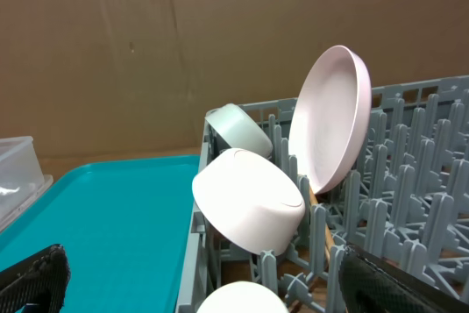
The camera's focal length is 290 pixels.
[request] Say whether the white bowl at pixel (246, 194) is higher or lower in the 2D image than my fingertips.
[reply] Higher
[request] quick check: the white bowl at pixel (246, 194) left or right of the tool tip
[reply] Right
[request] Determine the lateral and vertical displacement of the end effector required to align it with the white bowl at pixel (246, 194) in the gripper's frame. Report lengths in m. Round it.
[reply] Right by 0.04 m and down by 0.06 m
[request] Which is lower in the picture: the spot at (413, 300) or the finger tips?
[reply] The spot at (413, 300)
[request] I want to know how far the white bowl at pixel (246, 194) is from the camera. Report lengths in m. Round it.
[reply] 0.25 m
